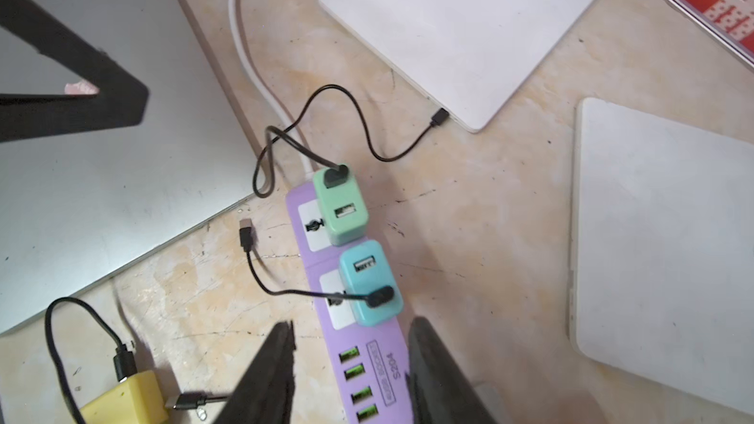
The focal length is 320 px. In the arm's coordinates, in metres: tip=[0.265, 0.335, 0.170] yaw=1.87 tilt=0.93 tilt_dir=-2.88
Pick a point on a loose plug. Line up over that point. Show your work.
Loose plug: at (247, 233)
Spot straight below the gripper: (339, 343)
Gap right in the image ~ -0.072 m
Gap up in the image ~ 0.070 m
Image right, in the arm's axes = (cos(yaw), sin(yaw)) = (cos(1.87), sin(1.87)) = (-0.295, 0.956)
Image up, in the arm's axes = (-sin(yaw), cos(yaw)) = (-0.956, -0.295)
Move = gap right * image right + gap up * image up = -0.072 * (-0.295, 0.956) + 0.070 * (-0.956, -0.295) = (-0.046, -0.089) m
New position = tip + move = (0.265, 0.335) + (-0.046, -0.089) = (0.219, 0.246) m
Distance to move = sqrt((-0.046)**2 + (-0.089)**2) = 0.100 m
Lined up before moving (within 0.02 m)? 0.100 >= 0.02, so no
